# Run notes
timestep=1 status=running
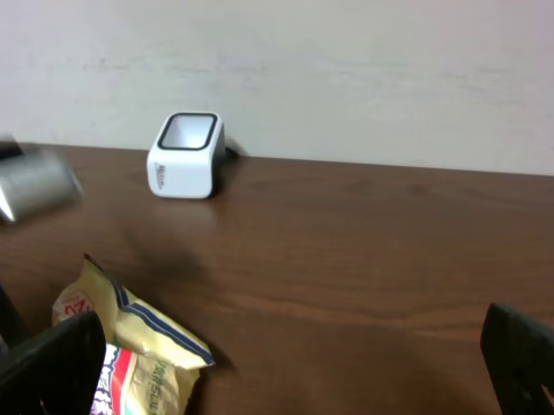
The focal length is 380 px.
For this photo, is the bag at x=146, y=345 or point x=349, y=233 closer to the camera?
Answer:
bag at x=146, y=345
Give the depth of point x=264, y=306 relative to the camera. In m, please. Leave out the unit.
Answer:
0.327
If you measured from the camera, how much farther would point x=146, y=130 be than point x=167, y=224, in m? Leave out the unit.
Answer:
0.190
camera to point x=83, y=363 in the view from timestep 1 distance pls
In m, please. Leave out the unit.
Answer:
0.087
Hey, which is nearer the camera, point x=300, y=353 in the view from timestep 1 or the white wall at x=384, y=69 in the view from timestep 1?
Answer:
point x=300, y=353 in the view from timestep 1
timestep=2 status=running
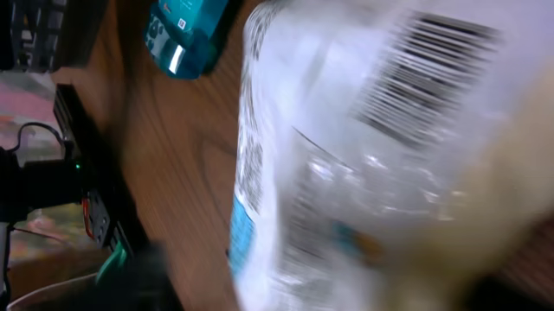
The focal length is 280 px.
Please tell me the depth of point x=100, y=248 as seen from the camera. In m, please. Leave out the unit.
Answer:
0.365
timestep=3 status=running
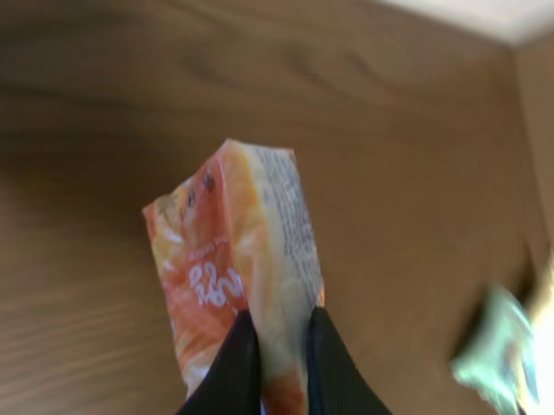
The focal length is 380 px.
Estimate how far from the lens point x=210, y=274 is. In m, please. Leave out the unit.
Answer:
0.106
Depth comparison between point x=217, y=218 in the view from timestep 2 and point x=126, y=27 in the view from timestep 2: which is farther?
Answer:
point x=126, y=27 in the view from timestep 2
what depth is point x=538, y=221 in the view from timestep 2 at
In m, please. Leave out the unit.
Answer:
0.110
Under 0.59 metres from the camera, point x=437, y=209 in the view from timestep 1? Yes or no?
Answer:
yes
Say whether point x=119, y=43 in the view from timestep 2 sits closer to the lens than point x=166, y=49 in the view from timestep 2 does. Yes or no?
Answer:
no
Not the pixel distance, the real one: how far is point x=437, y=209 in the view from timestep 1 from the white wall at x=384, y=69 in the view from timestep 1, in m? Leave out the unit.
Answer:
0.206
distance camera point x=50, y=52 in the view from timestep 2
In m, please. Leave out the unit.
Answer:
0.383
